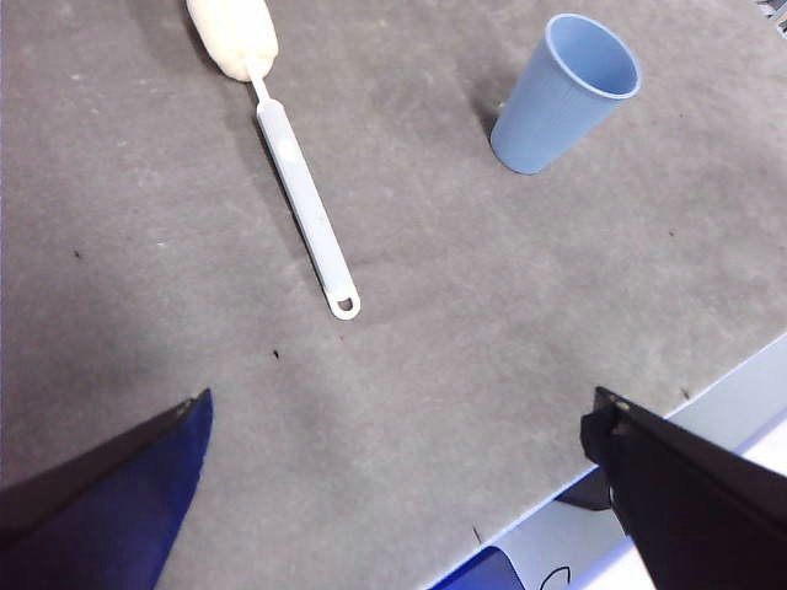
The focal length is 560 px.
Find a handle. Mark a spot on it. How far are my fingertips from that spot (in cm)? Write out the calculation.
Where the fingertips would meet: pixel (402, 408), depth ~ 13.3 cm
Handle: pixel (340, 289), depth ~ 35.9 cm
Ahead = object depth - fingertip depth = 35.9 - 13.3 = 22.6 cm
Right of the fingertips ~ -4.0 cm
Down from the fingertips ~ -3.1 cm
Straight-line distance = sqrt(ahead**2 + right**2 + down**2) = sqrt(22.6**2 + (-4.0)**2 + (-3.1)**2) = 23.2 cm
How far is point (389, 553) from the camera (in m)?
0.307
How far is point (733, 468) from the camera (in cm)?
9.2
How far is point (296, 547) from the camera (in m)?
0.291
